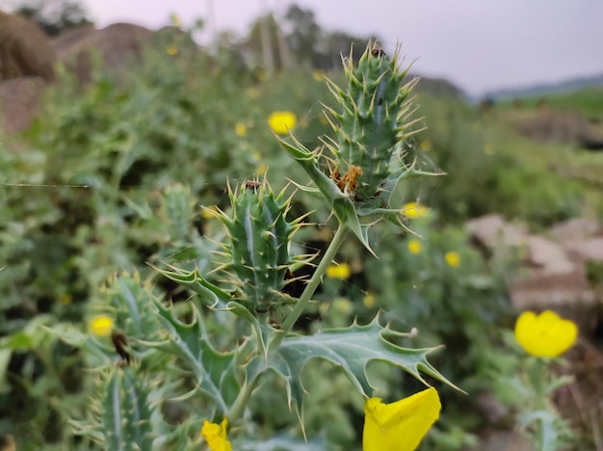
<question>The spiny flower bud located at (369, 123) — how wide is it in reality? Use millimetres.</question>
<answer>~22 millimetres</answer>
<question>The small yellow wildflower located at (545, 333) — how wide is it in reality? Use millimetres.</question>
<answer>~35 millimetres</answer>
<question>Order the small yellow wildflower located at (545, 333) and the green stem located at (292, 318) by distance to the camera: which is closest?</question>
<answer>The green stem</answer>
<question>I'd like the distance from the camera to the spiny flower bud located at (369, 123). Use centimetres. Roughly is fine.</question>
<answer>~23 centimetres</answer>
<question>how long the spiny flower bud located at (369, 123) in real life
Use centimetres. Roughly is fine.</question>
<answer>~4 centimetres</answer>
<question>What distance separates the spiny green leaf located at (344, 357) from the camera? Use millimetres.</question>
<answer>~256 millimetres</answer>
